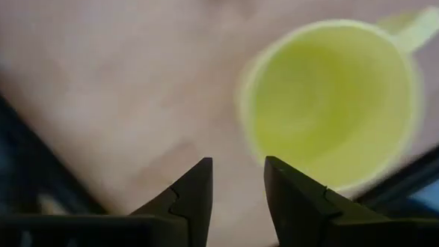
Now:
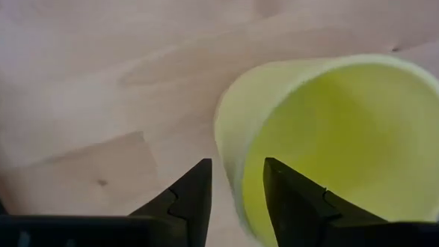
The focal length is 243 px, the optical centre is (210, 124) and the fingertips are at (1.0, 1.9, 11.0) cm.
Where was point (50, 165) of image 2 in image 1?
[132, 177]
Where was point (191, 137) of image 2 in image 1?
[225, 134]
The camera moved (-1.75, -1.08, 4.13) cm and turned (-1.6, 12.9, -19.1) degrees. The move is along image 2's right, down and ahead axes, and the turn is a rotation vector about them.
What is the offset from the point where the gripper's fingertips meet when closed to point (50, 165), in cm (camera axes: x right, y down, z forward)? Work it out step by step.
In image 1: (132, 177)
Lens distortion: too large to triangulate
Depth by eye: about 16.8 cm
Right of the camera: about -11.2 cm
Down from the camera: about 2.9 cm
Offset = (right, down, depth) - fingertips = (-11.2, 2.9, 16.8) - (1.0, 1.9, 11.0) = (-12.2, 1.0, 5.8) cm
Between the fingers? no
